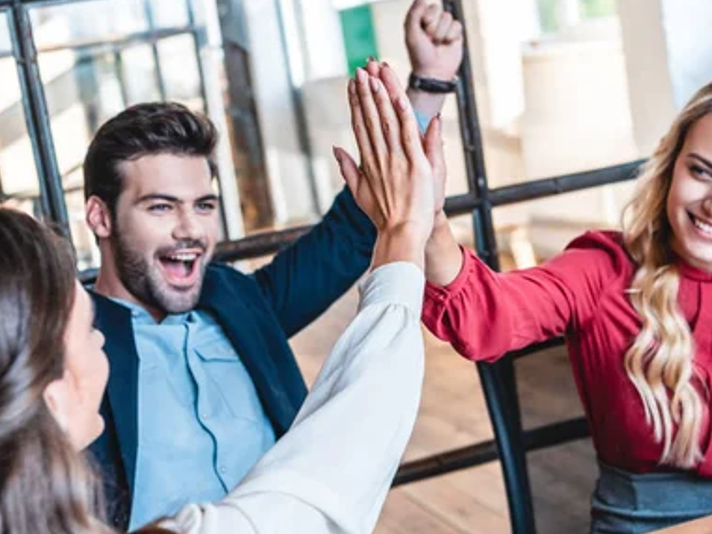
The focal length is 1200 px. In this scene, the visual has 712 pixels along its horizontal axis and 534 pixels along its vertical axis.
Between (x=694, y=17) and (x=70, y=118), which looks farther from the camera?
(x=694, y=17)

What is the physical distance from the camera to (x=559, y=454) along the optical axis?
2.03 meters

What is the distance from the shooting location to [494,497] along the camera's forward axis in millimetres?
2539

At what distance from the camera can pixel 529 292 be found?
1886mm

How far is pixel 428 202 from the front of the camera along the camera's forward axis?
1.27m

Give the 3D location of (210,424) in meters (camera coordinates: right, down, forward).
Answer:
(-0.23, 0.25, 1.87)

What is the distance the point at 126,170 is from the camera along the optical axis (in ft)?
6.46

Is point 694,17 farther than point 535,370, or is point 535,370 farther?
point 694,17

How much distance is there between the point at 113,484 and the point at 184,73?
2.52ft

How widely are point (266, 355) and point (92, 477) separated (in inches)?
34.0

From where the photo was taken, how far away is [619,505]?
192 cm

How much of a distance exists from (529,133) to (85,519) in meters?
1.52

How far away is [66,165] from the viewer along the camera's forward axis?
204cm

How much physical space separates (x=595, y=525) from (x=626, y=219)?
0.53m

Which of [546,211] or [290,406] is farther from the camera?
[546,211]

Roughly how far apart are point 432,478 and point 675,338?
0.62m

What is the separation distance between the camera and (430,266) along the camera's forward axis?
1751 millimetres

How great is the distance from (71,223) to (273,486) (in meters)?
1.14

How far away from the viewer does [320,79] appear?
7.31 feet

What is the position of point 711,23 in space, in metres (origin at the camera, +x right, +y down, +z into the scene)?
(0.72, -0.50, 2.47)

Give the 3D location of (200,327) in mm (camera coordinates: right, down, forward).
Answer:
(-255, 100, 1966)
